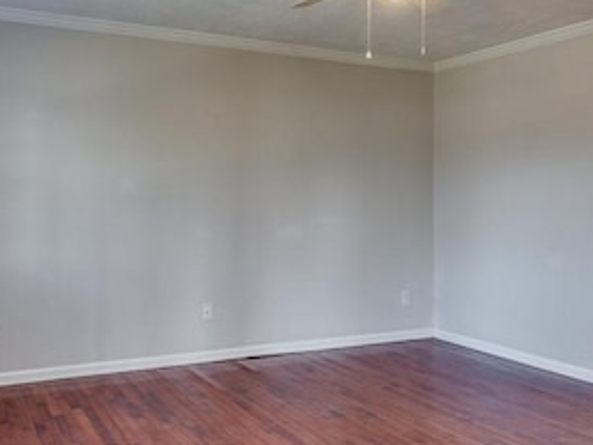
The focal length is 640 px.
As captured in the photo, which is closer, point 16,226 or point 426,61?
point 16,226

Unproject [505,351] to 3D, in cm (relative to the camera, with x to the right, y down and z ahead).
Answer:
(158, 98, 518)

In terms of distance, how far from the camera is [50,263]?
4.17 metres

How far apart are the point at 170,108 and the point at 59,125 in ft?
2.65

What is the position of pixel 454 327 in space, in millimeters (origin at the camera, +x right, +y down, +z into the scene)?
(1318, 881, 5686)

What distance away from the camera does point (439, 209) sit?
5.80 m

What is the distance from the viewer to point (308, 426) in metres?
3.55

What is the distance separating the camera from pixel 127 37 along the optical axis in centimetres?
435

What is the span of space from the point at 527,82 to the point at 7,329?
4.10 metres

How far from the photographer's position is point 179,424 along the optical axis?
3498 millimetres

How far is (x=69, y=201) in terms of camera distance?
166 inches

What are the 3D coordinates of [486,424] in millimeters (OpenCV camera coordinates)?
(1015, 1088, 3683)

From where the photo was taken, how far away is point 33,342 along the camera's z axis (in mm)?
4151

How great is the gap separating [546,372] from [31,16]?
14.1 ft

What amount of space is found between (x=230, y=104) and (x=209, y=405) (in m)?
2.20

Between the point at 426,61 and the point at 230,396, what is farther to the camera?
the point at 426,61

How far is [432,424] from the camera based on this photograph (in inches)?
144

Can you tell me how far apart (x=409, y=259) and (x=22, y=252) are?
126 inches

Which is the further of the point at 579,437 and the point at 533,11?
the point at 533,11

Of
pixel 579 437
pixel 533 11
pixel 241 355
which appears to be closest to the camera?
pixel 579 437

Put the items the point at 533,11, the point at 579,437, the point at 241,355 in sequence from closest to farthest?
the point at 579,437
the point at 533,11
the point at 241,355

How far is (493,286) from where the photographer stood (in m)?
5.29

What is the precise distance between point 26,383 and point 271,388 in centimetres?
158
